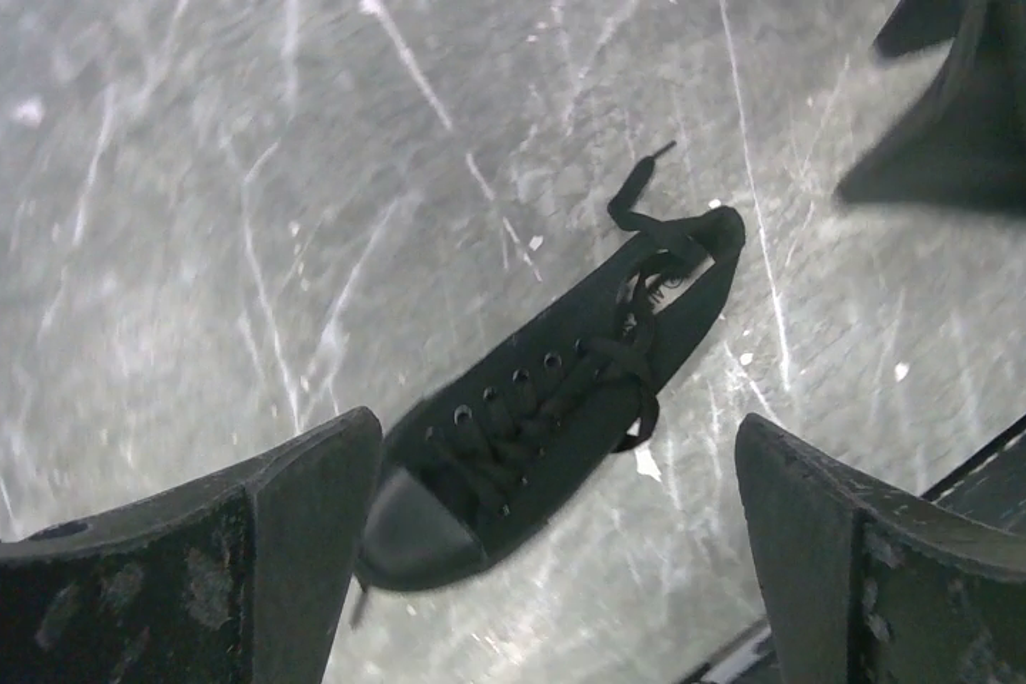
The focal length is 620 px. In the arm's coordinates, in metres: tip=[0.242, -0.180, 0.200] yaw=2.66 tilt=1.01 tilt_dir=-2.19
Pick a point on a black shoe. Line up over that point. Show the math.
Black shoe: at (496, 448)
Going straight down, the gripper lands at: (503, 415)
Error right in the image: about -0.002 m
Error up in the image: about -0.016 m
Image right, in the arm's axes = (cos(yaw), sin(yaw)) = (cos(2.66), sin(2.66)) = (-0.886, 0.463)
Image up, in the arm's axes = (-sin(yaw), cos(yaw)) = (-0.463, -0.886)
Move = error right * image right + error up * image up = -0.002 * (-0.886, 0.463) + (-0.016) * (-0.463, -0.886) = (0.009, 0.013) m
New position = tip + move = (0.242, -0.180) + (0.009, 0.013) = (0.251, -0.167) m
Distance to move = sqrt(0.009^2 + 0.013^2) = 0.016 m
Lined up before the move (within 0.02 m)? 0.016 < 0.02, so yes
